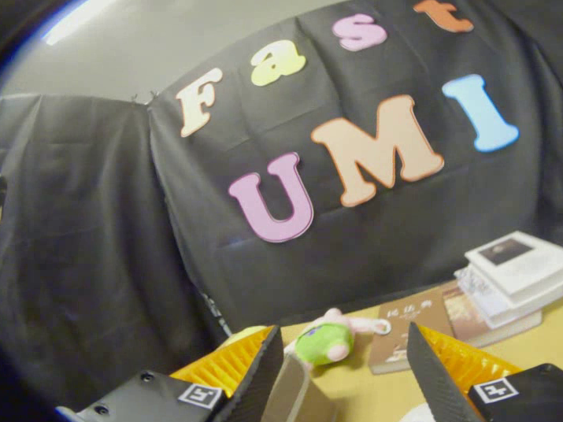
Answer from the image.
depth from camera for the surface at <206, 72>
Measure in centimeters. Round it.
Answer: 108 cm
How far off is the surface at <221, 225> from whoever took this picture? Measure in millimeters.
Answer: 1060 mm
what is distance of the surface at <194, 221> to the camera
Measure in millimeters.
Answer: 1110 mm
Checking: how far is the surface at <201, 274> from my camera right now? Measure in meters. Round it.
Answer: 1.08 m
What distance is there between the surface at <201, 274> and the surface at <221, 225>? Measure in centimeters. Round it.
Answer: 27 cm
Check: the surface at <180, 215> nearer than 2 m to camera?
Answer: yes
